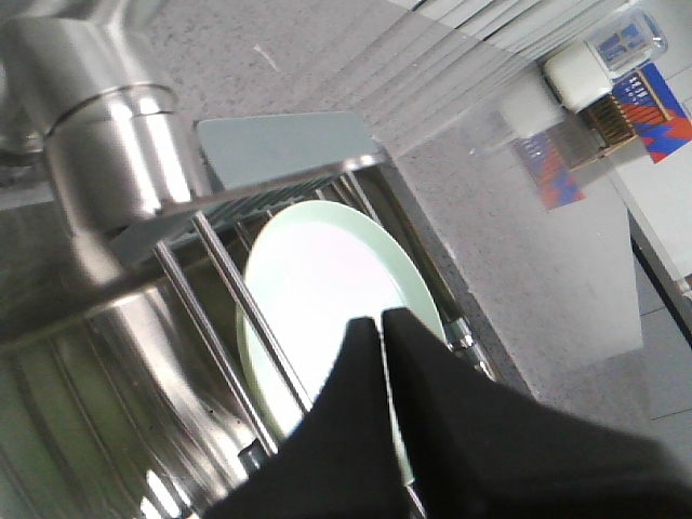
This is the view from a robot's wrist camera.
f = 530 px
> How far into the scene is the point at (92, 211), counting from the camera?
5.4 in
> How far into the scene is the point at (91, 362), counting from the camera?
13.6 in
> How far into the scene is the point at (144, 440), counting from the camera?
13.8 in
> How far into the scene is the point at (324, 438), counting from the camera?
3.0 in
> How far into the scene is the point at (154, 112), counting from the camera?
5.7 in
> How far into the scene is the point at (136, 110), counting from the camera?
5.6 in
